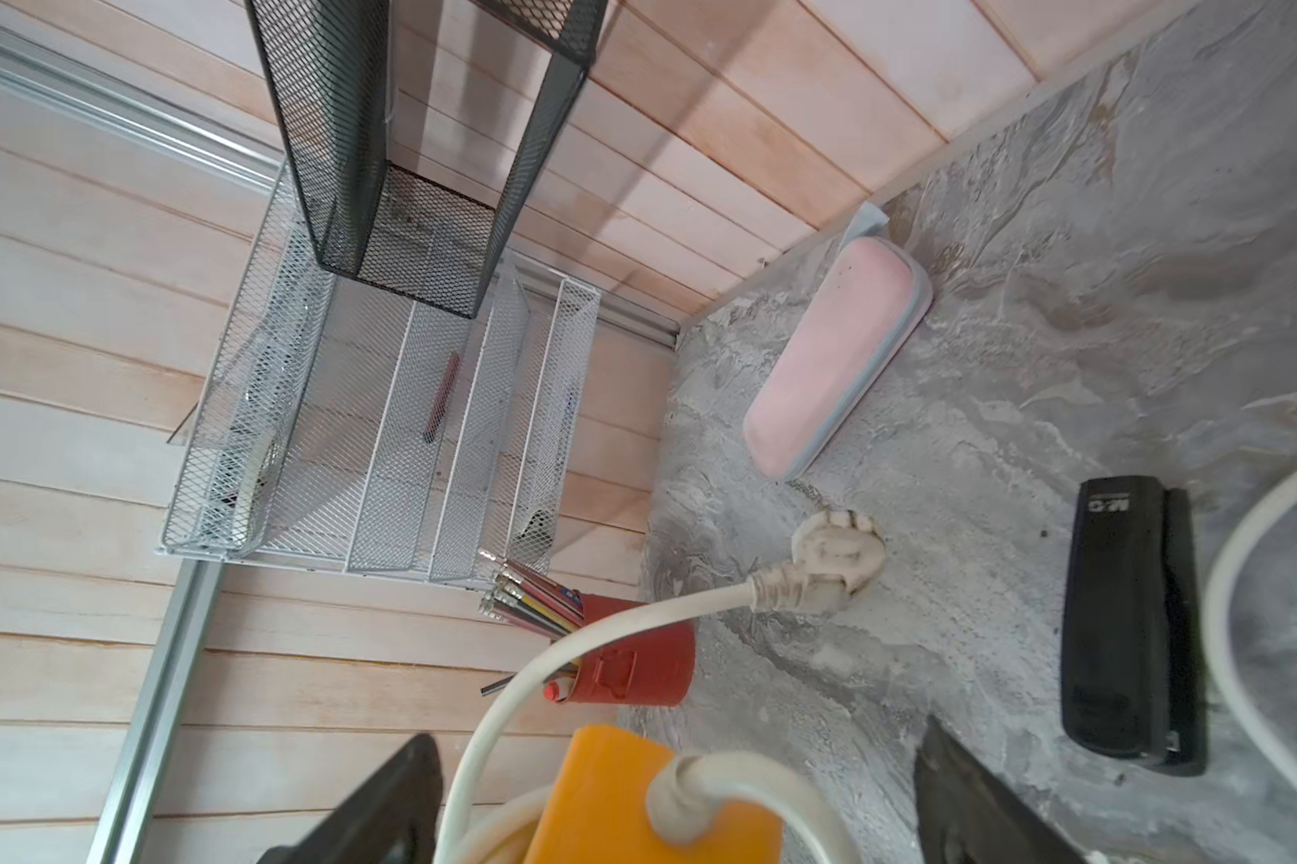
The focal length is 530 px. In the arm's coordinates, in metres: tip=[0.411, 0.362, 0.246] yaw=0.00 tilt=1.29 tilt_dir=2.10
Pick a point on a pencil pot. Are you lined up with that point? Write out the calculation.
Pencil pot: pixel (641, 668)
Spot straight below the gripper: (1226, 781)
Offset right in the image ~ -0.358 m
Offset up in the image ~ 0.083 m
Image right, in the arm's axes = (cos(yaw), sin(yaw)) = (cos(0.00), sin(0.00)) = (1.000, 0.000)
Image up, in the arm's axes = (-sin(yaw), cos(yaw)) = (0.000, 1.000)
Move = offset right * image right + offset up * image up = -0.358 * (1.000, 0.000) + 0.083 * (0.000, 1.000) = (-0.358, 0.083) m
Goal = tip + move = (0.411, 0.362) + (-0.358, 0.083) = (0.053, 0.445) m
Length of the move = sqrt((-0.358)**2 + 0.083**2) = 0.367 m
Lined up (within 0.02 m)? 0.367 >= 0.02, so no
